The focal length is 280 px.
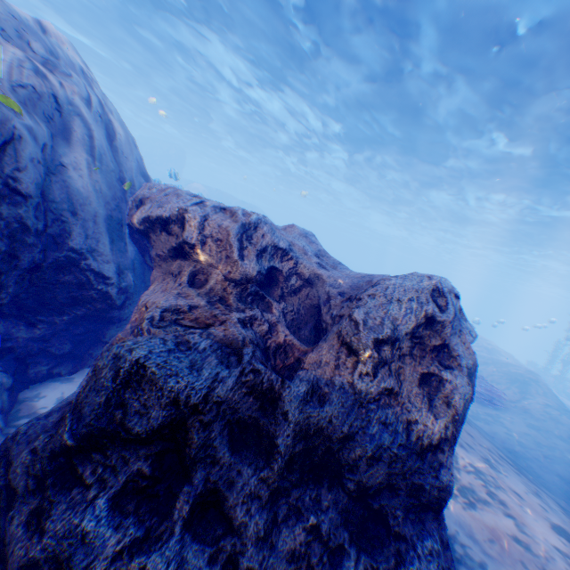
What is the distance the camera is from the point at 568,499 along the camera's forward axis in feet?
23.1

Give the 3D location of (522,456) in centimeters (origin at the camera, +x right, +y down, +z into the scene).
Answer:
(693, 501, 832)

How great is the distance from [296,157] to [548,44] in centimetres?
2472

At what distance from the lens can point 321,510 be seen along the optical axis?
8.03ft

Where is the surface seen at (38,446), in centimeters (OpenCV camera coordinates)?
(-191, 125, 221)

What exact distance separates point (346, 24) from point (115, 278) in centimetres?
1404

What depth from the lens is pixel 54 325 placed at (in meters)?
4.50

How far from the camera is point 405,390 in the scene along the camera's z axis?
2887 millimetres

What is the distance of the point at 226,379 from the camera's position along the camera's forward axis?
2338 millimetres

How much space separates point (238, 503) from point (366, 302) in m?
2.24

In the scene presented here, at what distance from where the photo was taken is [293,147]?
1156 inches

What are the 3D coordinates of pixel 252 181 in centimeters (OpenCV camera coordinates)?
(-681, -2174, 5972)

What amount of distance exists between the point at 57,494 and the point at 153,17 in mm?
23411

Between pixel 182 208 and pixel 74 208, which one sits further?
pixel 74 208

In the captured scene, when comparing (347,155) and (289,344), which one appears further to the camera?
(347,155)

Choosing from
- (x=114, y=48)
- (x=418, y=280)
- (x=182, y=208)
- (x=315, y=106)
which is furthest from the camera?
(x=114, y=48)

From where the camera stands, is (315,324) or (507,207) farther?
(507,207)

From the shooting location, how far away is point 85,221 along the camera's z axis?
439 centimetres

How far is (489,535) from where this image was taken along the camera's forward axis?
11.7 feet

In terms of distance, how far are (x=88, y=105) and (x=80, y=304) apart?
3.71m

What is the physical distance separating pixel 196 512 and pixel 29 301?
4.01 metres

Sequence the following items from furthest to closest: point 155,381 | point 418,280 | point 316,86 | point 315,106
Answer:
point 315,106, point 316,86, point 418,280, point 155,381

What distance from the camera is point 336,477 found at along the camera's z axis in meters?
2.59
